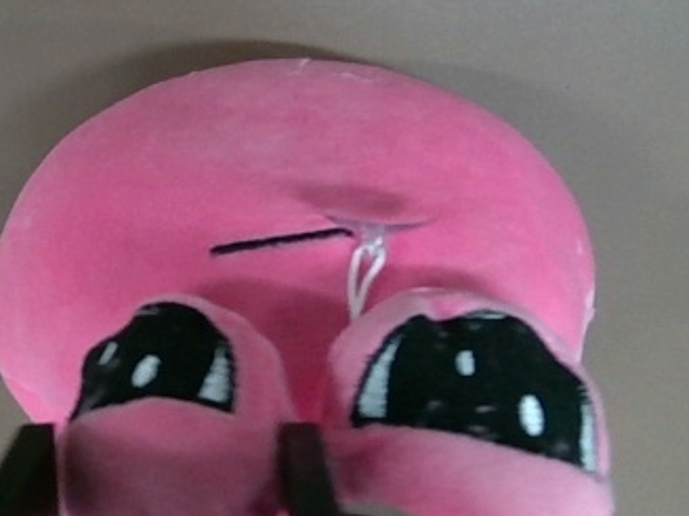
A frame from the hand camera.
Next: pixel (503, 273) or pixel (645, 340), which is closer to the camera? That's pixel (503, 273).
Next: pixel (374, 428) or pixel (452, 246), which is closer to the camera? That's pixel (374, 428).
Next: pixel (532, 265) or pixel (494, 84), which is closer to the camera? That's pixel (532, 265).
How far is pixel (494, 84) away from pixel (532, 265)? Straight line: 11.1 cm.
how far between pixel (267, 233) and pixel (503, 273) Just about 5.8 cm.
Looking at this photo, what's the depth of pixel (267, 233)? About 20.1 cm.
